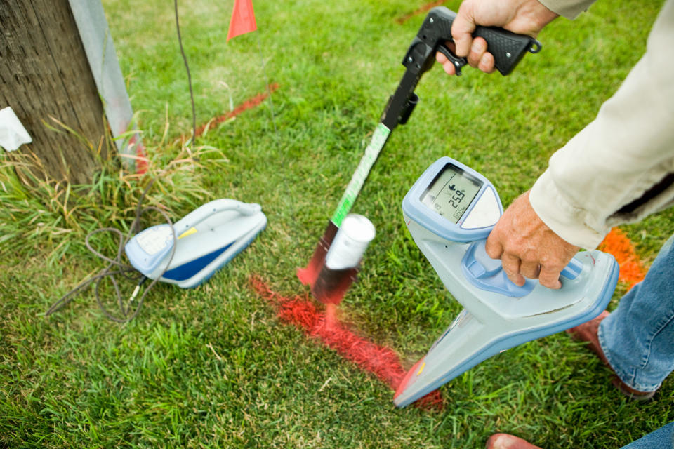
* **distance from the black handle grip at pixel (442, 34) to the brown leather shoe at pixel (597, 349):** 64.2 centimeters
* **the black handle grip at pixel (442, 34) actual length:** 16.5 centimeters
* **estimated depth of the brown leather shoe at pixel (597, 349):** 87.9 centimeters
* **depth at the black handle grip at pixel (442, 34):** 62.9 centimeters
